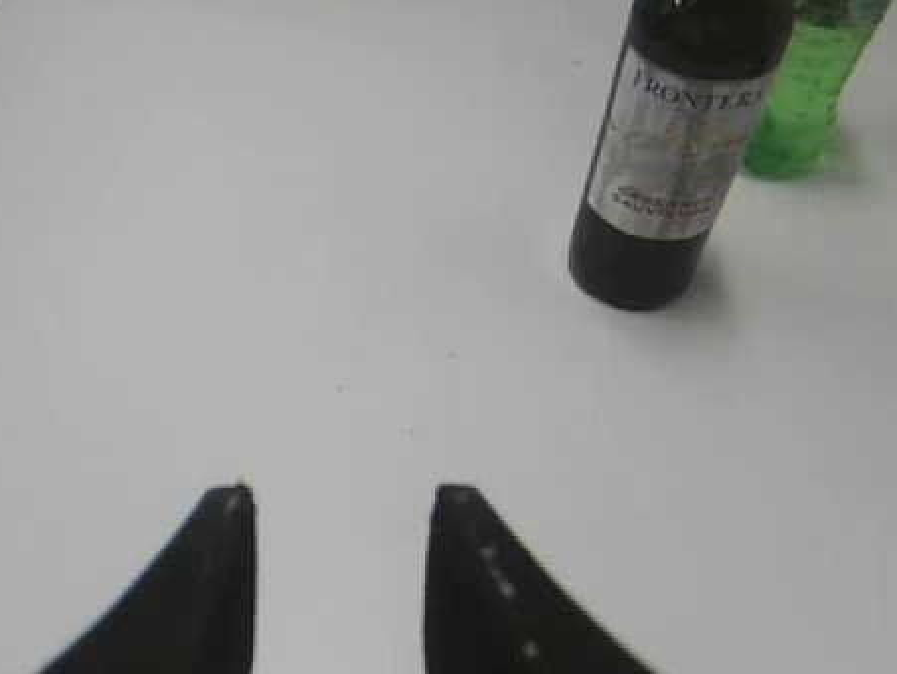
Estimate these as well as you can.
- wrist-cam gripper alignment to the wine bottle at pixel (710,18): 5 inches right and 2 inches up
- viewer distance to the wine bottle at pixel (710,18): 14 inches
